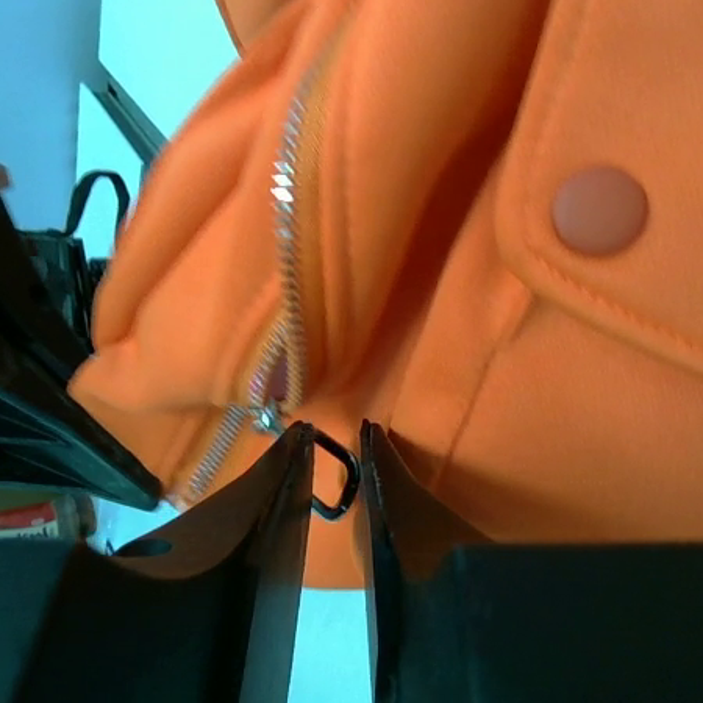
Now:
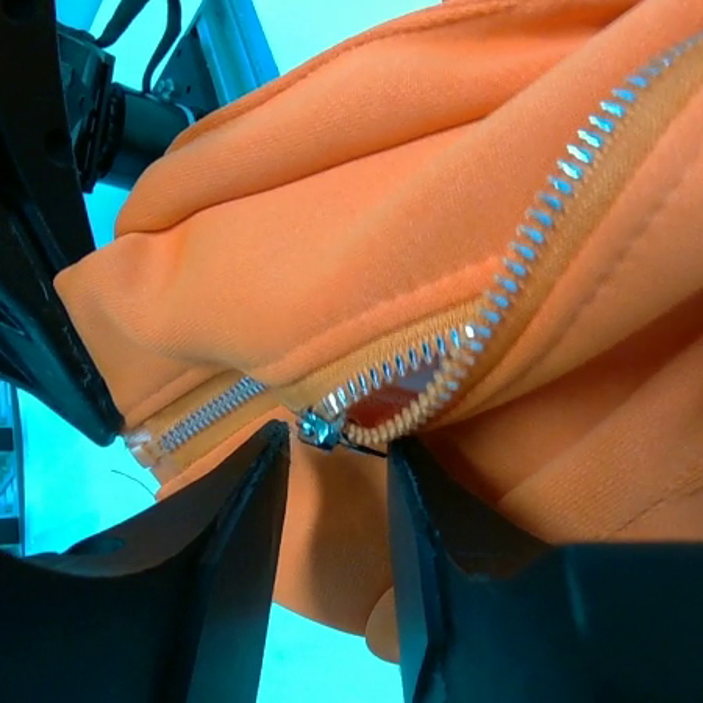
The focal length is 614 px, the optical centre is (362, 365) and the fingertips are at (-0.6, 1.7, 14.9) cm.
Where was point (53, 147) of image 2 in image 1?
[37, 298]
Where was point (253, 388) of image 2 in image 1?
[237, 413]
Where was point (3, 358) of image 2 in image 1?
[56, 475]
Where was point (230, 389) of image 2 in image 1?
[222, 422]
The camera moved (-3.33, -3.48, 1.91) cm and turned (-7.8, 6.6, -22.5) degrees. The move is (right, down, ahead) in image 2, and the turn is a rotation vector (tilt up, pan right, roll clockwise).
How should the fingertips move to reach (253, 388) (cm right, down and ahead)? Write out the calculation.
Same point in image 1: (237, 413)
Lens distortion: small
Corrected for the turn = (237, 413) rotated by (7.8, -6.6, 22.5) degrees = (169, 264)
Parallax in y = 264 − 388 = -124 px
Pixels from centre = 264 − 365 = -101 px
Depth = (focal length × move down − pixels from centre × move ahead) ÷ parallax = (614 × (-3.48) − (-101) × 1.91) ÷ (-124) = (-2136.72 − (-192.91)) ÷ (-124) = -1943.81 ÷ (-124) = 15.7 cm
Right of the camera = (x − centre x) × depth ÷ focal length = (253 − 362) × 15.7 ÷ 614 = -2.8 cm
Down from the camera = (y − centre y) × depth ÷ focal length = (388 − 365) × 15.7 ÷ 614 = 0.6 cm
Offset = (right, down, depth) − fingertips = (-2.8, 0.6, 15.7) − (-0.6, 1.7, 14.9) = (-2.2, -1.1, 0.8) cm
Is that point where the fingertips would close? maybe
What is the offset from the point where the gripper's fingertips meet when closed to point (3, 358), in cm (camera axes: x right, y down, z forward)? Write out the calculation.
Same point in image 1: (56, 475)
Lens distortion: small
Corrected for the turn = (56, 475) rotated by (7.8, -6.6, 22.5) degrees = (-40, 249)
Parallax in y = 249 − 358 = -109 px
Pixels from centre = 249 − 365 = -116 px
Depth = (focal length × move down − pixels from centre × move ahead) ÷ parallax = (614 × (-3.48) − (-116) × 1.91) ÷ (-109) = (-2136.72 − (-221.56)) ÷ (-109) = -1915.16 ÷ (-109) = 17.6 cm
Right of the camera = (x − centre x) × depth ÷ focal length = (3 − 362) × 17.6 ÷ 614 = -10.3 cm
Down from the camera = (y − centre y) × depth ÷ focal length = (358 − 365) × 17.6 ÷ 614 = -0.2 cm
Offset = (right, down, depth) − fingertips = (-10.3, -0.2, 17.6) − (-0.6, 1.7, 14.9) = (-9.7, -1.9, 2.7) cm
Is that point where the fingertips would close? no
